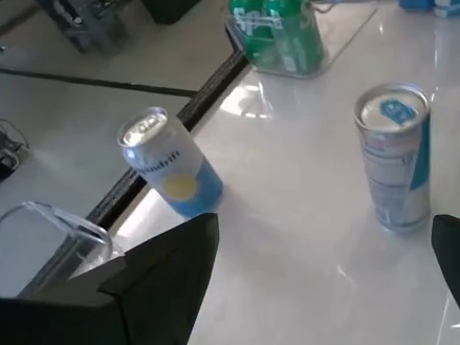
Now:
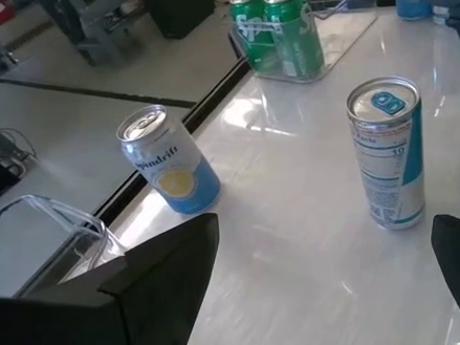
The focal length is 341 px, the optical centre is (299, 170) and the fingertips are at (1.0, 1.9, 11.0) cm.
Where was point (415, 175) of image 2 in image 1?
[422, 182]
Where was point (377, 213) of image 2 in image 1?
[383, 217]
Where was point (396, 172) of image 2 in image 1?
[404, 179]
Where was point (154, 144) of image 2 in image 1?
[156, 148]
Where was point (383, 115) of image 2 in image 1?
[392, 125]
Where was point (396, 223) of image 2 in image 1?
[402, 227]
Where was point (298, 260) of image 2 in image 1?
[303, 263]
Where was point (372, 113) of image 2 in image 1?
[381, 122]
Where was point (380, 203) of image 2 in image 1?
[387, 208]
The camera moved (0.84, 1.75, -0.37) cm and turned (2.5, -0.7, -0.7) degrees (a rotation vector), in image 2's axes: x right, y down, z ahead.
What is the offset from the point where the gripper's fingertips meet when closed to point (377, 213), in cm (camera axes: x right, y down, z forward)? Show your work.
Same point in image 1: (383, 217)
Lens distortion: small
With the camera's turn undone = (383, 217) rotated by (-2.5, 0.7, 0.7) degrees = (387, 233)
Parallax in y = 233 - 213 = 20 px
Pixels from centre = 233 - 170 = 63 px
Depth = (focal length * move down - pixels from centre * move ahead) / parallax = (341 * 1.75 - 63 * (-0.37)) / 20 = (596.75 - (-23.31)) / 20 = 620.06 / 20 = 31.0 cm
Right of the camera = (x - centre x) * depth / focal length = (377 - 299) * 31.0 / 341 = 7.1 cm
Down from the camera = (y - centre y) * depth / focal length = (213 - 170) * 31.0 / 341 = 3.9 cm
From the fingertips = (right, down, depth) - fingertips = (7.1, 3.9, 31.0) - (1.0, 1.9, 11.0) = (6.1, 2.0, 20.0) cm
Would the fingertips close on that exact spot? no
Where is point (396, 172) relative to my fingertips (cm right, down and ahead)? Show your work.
Same point in image 1: (404, 179)
Lens distortion: small
With the camera's turn undone = (404, 179) rotated by (-2.5, 0.7, 0.7) degrees = (409, 195)
Parallax in y = 195 - 172 = 23 px
Pixels from centre = 195 - 170 = 25 px
Depth = (focal length * move down - pixels from centre * move ahead) / parallax = (341 * 1.75 - 25 * (-0.37)) / 23 = (596.75 - (-9.25)) / 23 = 606 / 23 = 26.3 cm
Right of the camera = (x - centre x) * depth / focal length = (396 - 299) * 26.3 / 341 = 7.5 cm
Down from the camera = (y - centre y) * depth / focal length = (172 - 170) * 26.3 / 341 = 0.2 cm
From the fingertips = (right, down, depth) - fingertips = (7.5, 0.2, 26.3) - (1.0, 1.9, 11.0) = (6.5, -1.7, 15.3) cm
Would the fingertips close on that exact spot? no
